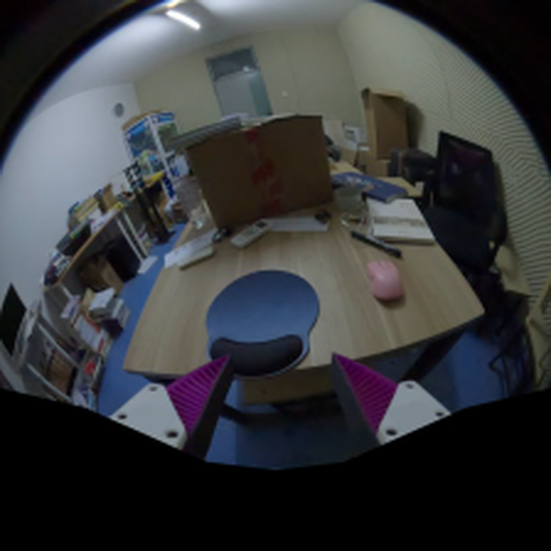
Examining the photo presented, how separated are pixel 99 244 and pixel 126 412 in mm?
2790

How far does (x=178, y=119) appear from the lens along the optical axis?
286.7 centimetres

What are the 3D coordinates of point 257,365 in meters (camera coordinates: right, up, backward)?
(-0.029, -0.141, -0.315)

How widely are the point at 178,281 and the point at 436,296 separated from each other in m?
0.634

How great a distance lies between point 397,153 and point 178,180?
1.778 m

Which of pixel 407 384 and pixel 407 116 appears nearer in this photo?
pixel 407 384

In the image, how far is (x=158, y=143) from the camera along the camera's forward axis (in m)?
2.493

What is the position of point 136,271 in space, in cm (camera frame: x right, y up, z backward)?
(-157.9, 3.5, -207.1)

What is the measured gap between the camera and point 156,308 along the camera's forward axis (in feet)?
1.633

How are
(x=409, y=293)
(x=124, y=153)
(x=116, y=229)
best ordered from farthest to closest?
(x=124, y=153) → (x=116, y=229) → (x=409, y=293)

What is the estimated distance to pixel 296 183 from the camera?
0.636 metres

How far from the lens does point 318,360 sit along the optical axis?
1.042ft

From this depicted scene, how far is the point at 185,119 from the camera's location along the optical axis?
289.3cm

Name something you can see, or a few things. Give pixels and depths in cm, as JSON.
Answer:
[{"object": "wooden table", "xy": [198, 316], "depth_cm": 44.6}]

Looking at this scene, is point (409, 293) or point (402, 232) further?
point (402, 232)

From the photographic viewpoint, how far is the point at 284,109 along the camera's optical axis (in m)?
2.851

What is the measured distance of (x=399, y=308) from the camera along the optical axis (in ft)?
1.131

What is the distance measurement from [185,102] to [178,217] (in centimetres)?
233.8
